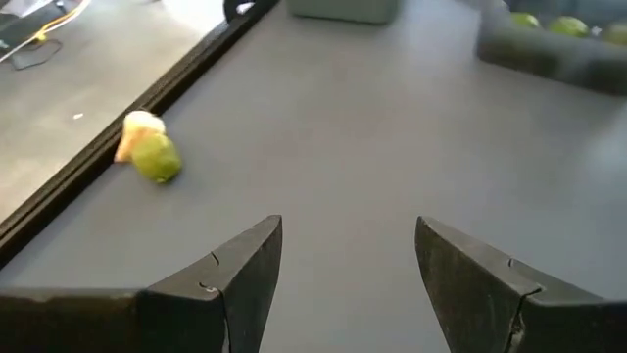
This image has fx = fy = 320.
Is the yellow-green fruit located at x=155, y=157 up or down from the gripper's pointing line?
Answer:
down
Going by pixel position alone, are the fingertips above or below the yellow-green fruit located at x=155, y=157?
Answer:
below
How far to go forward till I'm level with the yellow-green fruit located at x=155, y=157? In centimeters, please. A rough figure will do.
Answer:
approx. 22 cm
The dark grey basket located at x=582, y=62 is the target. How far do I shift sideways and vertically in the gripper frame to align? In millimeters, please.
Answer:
272 mm right / 59 mm up
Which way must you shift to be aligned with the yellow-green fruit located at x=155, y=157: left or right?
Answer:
left
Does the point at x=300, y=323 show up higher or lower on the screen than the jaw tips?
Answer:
lower
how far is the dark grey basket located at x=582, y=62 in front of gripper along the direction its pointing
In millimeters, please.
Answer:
approx. 261 mm
